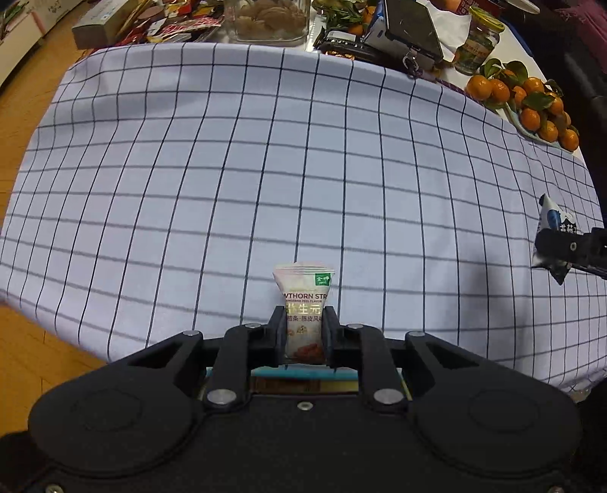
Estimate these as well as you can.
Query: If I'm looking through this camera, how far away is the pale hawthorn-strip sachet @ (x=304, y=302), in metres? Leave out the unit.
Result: 0.153
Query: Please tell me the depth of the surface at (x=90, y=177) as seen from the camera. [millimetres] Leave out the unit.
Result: 258
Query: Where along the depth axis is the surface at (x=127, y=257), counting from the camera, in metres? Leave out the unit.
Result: 0.237
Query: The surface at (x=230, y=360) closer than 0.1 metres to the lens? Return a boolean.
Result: True
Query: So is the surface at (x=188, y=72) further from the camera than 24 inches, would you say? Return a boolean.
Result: False
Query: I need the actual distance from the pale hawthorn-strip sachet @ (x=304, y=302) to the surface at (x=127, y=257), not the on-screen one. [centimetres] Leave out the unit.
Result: 19.5
